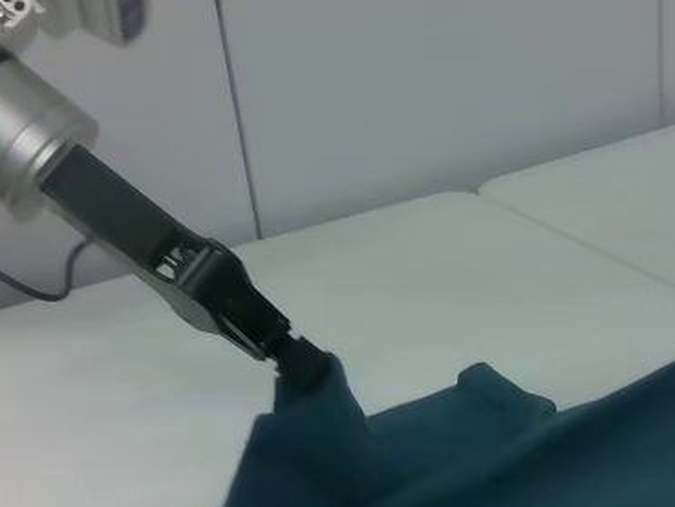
camera range gap pixel [449, 187] over pixel [161, 262]: 49.0cm.
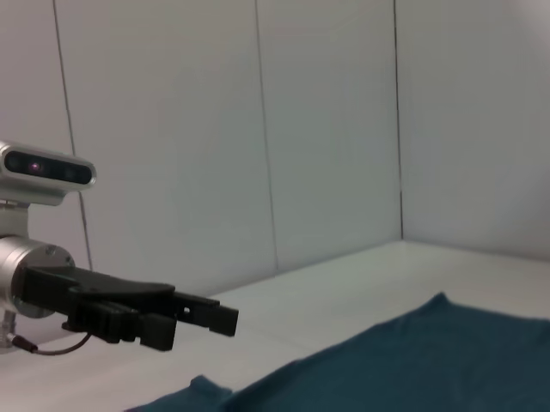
camera range gap pixel [418, 284] over pixel [333, 369]: 31.1cm.
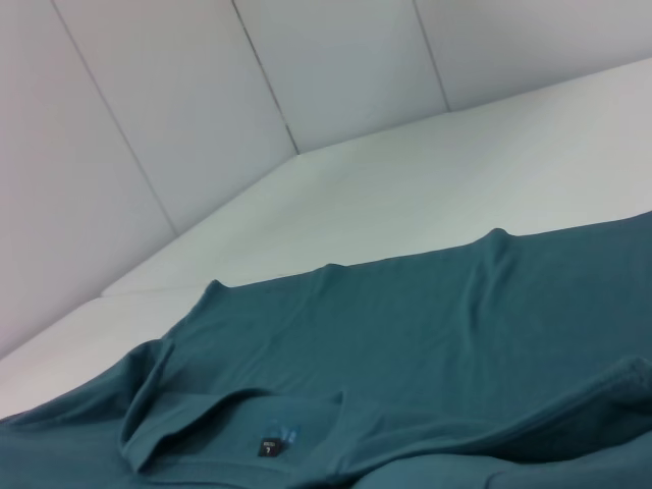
camera range gap pixel [109, 110] over pixel [560, 475]: 78.3cm.
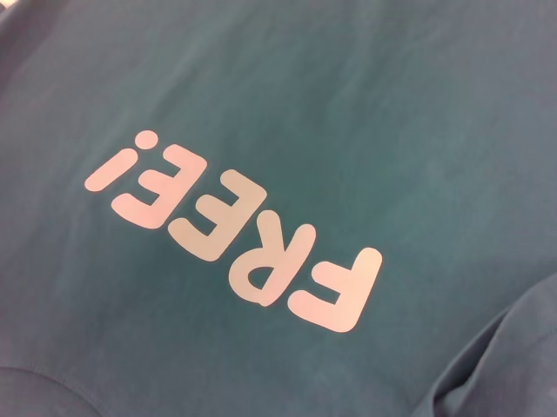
camera range gap pixel [285, 61] over pixel [307, 404]: 10.7cm.
